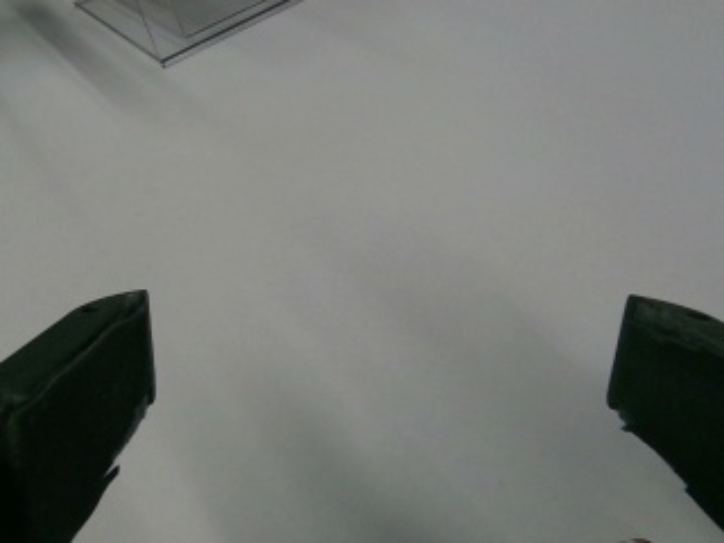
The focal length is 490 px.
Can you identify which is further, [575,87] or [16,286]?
[575,87]

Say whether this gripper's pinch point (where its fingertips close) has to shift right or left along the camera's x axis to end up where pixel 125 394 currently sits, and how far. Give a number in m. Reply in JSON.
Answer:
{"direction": "left", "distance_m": 0.039}

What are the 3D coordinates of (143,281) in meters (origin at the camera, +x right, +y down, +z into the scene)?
(-0.091, 0.004, 0.198)

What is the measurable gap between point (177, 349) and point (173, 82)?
0.195 m

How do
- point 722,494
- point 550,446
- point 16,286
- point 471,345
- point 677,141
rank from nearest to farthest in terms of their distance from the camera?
point 722,494
point 550,446
point 471,345
point 16,286
point 677,141

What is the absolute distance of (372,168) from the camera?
23.0cm

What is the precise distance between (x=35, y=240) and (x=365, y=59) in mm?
203

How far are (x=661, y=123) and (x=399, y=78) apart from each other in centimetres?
13.0

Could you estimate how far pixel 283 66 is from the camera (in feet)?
0.967

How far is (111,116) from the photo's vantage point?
28.0 centimetres

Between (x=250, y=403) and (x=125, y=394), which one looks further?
(x=250, y=403)

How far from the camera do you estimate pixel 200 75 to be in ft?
0.979

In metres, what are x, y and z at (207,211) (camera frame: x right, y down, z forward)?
(-0.071, -0.027, 0.221)

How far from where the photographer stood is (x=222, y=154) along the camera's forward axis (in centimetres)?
24.6

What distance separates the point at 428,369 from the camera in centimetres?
16.4

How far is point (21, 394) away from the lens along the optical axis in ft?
0.181

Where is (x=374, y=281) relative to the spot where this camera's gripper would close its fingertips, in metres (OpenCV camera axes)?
(0.003, -0.003, 0.076)

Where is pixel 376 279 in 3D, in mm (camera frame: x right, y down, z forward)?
(5, 3, 189)

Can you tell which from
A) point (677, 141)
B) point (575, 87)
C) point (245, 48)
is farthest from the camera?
point (245, 48)

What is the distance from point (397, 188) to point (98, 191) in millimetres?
149

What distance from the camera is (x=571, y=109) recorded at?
0.803 feet

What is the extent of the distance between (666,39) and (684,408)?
0.881 ft

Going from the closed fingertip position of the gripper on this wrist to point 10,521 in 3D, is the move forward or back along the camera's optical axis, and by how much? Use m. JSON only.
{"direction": "back", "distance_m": 0.058}

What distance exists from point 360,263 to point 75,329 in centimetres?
13.1

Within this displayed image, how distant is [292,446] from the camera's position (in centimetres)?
15.1

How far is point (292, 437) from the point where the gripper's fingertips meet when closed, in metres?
0.065
